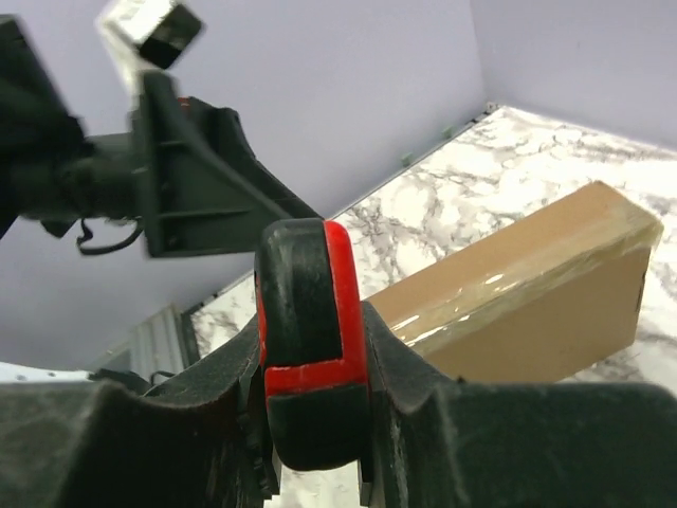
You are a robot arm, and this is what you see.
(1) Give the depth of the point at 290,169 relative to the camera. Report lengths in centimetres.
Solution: I'd estimate 73.7 centimetres.
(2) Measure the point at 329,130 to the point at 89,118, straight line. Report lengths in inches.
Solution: roughly 14.5 inches
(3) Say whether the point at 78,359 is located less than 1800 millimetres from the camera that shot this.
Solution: yes
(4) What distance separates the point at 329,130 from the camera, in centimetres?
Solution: The point at 329,130 sits about 73.3 centimetres away.
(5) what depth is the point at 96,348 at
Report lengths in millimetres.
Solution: Approximately 753 millimetres.
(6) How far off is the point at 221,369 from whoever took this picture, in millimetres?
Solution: 85 millimetres.
